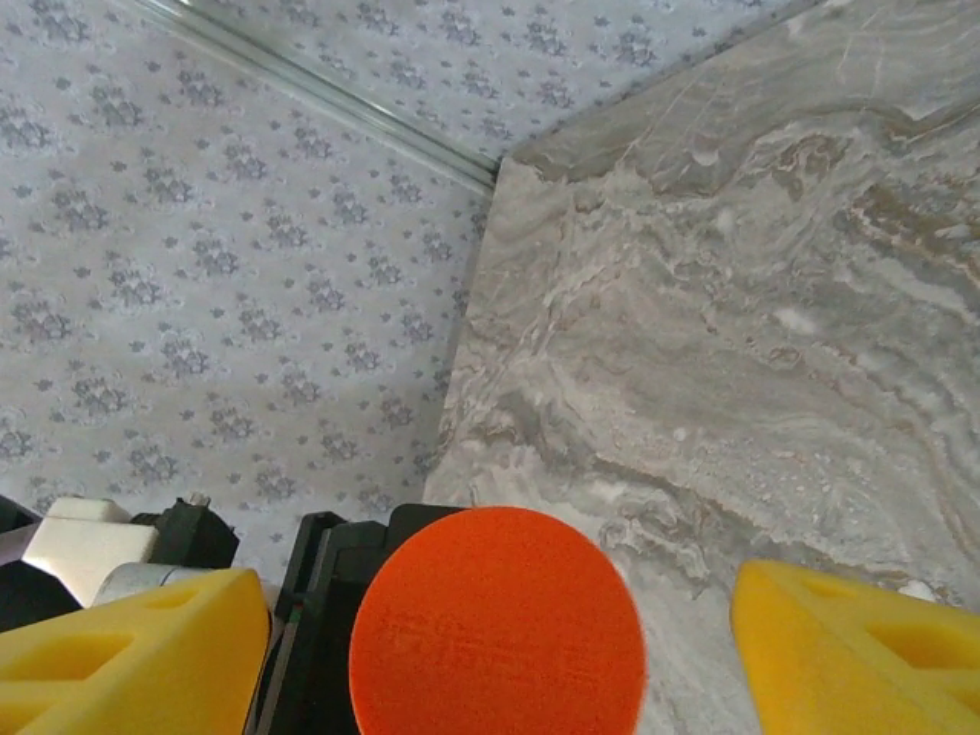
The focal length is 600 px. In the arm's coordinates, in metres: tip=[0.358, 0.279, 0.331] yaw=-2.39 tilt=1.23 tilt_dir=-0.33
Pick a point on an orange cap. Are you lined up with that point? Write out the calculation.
Orange cap: pixel (498, 623)
Where the gripper would land if lowered straight down: (498, 594)
Gap right in the picture ≈ 0.001 m
Gap up in the picture ≈ -0.004 m
Picture right, in the arm's axes = (cos(yaw), sin(yaw)) = (cos(-2.39), sin(-2.39)) = (-0.731, -0.683)
Picture up, in the arm's axes = (-sin(yaw), cos(yaw)) = (0.683, -0.731)
Move = gap right × picture right + gap up × picture up = 0.001 × (-0.731, -0.683) + (-0.004) × (0.683, -0.731) = (-0.003, 0.002) m
Target = tip + move = (0.358, 0.279) + (-0.003, 0.002) = (0.355, 0.281) m
Distance to move = √((-0.003)² + 0.002²) = 0.004 m
Lined up (within 0.02 m)? 0.004 < 0.02, so yes
